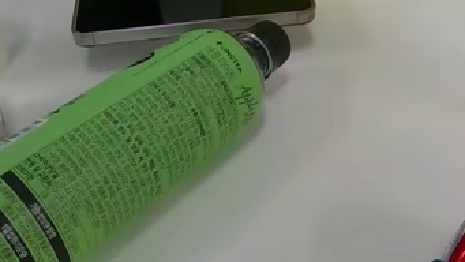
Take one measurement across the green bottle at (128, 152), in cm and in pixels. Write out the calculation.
Actual size: about 6.0 cm
Opposite edges: (91, 90), (158, 201)
Size in the image = sqrt((158 - 91)^2 + (201 - 90)^2) = 130 px
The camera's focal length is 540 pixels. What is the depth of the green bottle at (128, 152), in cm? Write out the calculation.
Depth = focal length * actual size / size in the image = 540 * 6.0 / 130 = 24.9 cm
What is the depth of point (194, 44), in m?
0.276
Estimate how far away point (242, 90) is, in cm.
27.5
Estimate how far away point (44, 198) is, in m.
0.211
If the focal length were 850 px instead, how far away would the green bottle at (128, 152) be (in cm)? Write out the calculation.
Depth = focal length * actual size / size in the image = 850 * 6.0 / 130 = 39.2 cm
